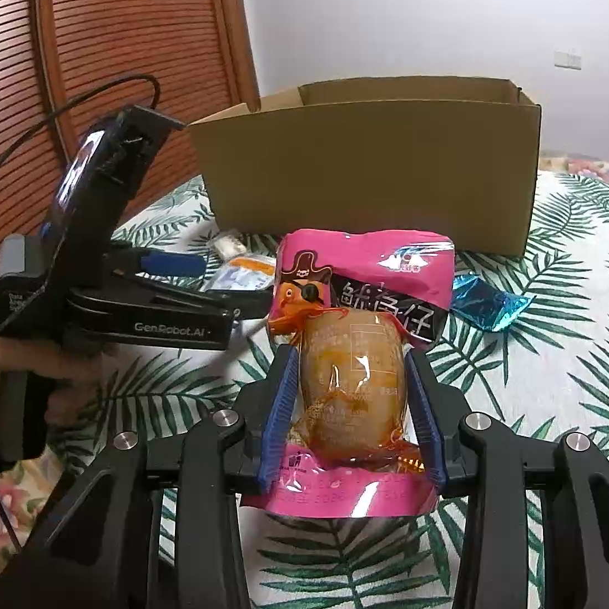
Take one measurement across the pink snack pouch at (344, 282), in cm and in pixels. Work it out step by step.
True size ≈ 6.9 cm
Edge pixels: (275, 276), (451, 292)
Apparent size = sqrt((451 - 275)^2 + (292 - 276)^2) = 177 px
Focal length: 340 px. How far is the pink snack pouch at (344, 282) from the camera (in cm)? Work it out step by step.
Distance from the camera = focal length * true size / apparent size = 340 * 6.9 / 177 = 13.3 cm
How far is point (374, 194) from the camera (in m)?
0.269
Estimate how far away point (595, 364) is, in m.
0.161
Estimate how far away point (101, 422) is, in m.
0.160
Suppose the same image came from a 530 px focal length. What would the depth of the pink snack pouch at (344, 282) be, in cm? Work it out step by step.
Distance from the camera = focal length * true size / apparent size = 530 * 6.9 / 177 = 20.7 cm
